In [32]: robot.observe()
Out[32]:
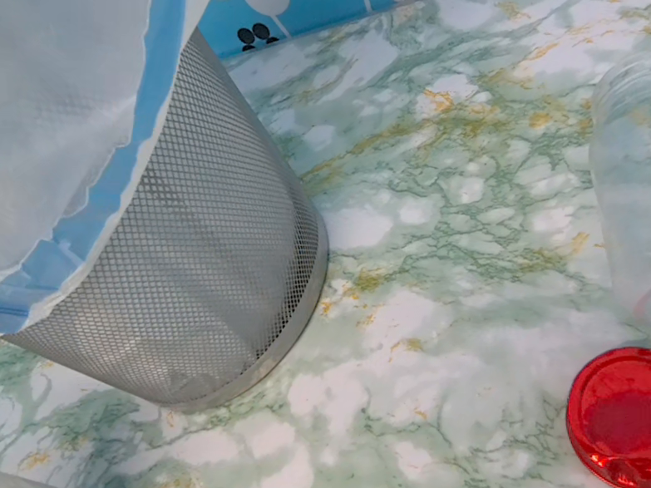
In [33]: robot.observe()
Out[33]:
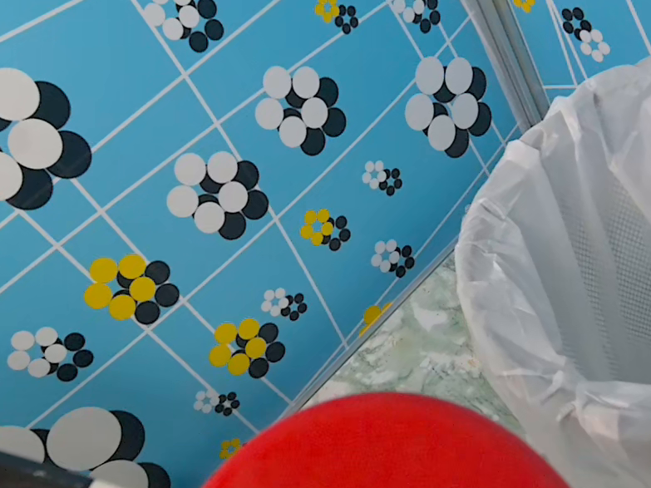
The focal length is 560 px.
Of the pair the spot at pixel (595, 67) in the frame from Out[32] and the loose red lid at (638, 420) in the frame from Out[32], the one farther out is the spot at pixel (595, 67) in the frame from Out[32].
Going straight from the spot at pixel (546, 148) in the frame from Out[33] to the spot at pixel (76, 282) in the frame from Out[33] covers 0.509m.
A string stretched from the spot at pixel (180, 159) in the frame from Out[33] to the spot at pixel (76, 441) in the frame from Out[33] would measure 0.331m.
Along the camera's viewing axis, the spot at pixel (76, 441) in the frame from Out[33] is 0.668m out.
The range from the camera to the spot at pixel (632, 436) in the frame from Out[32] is 0.252m.
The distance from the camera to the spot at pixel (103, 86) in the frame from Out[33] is 0.584m.
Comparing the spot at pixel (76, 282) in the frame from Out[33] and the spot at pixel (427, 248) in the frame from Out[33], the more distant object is the spot at pixel (427, 248) in the frame from Out[33].
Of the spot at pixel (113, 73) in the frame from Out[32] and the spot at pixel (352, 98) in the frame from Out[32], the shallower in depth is the spot at pixel (113, 73) in the frame from Out[32].
